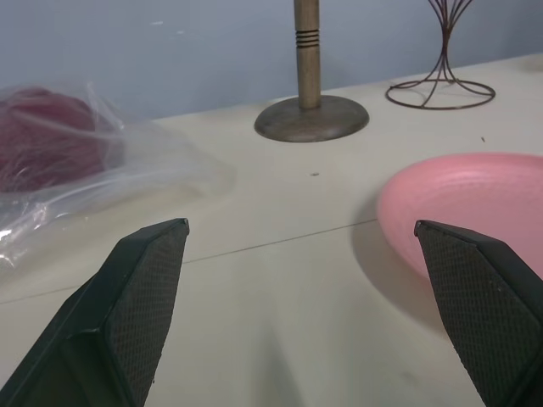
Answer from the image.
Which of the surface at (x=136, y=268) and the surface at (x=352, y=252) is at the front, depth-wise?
surface at (x=136, y=268)
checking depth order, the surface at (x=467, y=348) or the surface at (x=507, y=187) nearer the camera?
surface at (x=467, y=348)
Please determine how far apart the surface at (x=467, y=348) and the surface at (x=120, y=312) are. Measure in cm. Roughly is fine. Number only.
8
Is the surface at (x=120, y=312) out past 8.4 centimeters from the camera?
no
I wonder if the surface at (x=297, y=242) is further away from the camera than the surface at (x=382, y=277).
yes
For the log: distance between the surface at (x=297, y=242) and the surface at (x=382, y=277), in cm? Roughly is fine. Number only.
7
